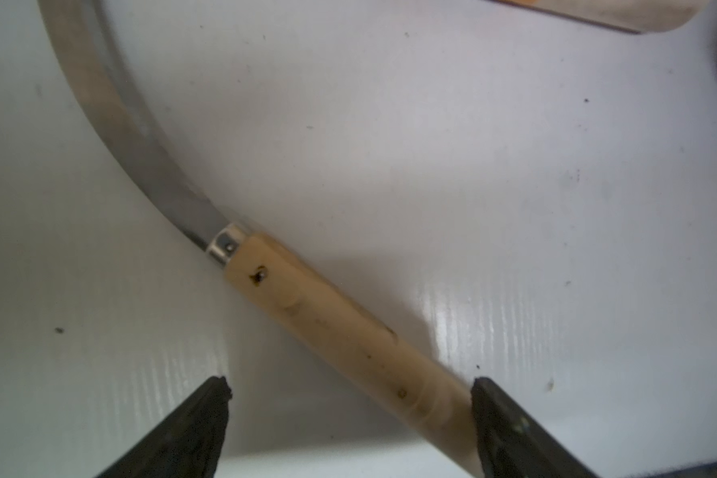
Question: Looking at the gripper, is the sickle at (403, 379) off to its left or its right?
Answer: My answer: right.

